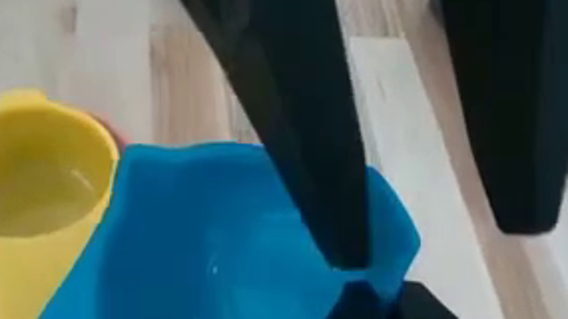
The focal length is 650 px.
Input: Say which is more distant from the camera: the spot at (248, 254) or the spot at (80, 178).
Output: The spot at (80, 178).
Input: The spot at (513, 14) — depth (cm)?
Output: 10.6 cm.
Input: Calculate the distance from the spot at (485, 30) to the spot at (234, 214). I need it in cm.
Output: 6.1 cm.
